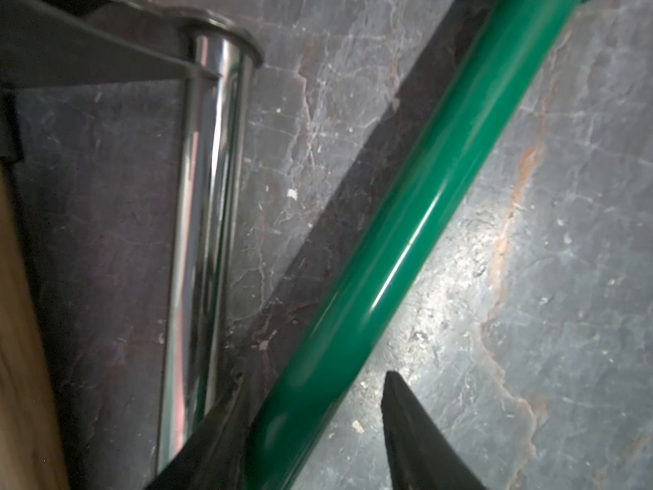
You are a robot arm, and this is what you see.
Range to the green hoe near (408, 221) (cm)? Use a full sentence.
The camera sees the green hoe near (408, 221) at a depth of 8.6 centimeters.
Range to pixel (500, 169) (cm)? Use a full sentence.
The camera sees pixel (500, 169) at a depth of 11.1 centimeters.
Range to pixel (411, 341) (cm)? Use a full sentence.
The camera sees pixel (411, 341) at a depth of 12.1 centimeters.
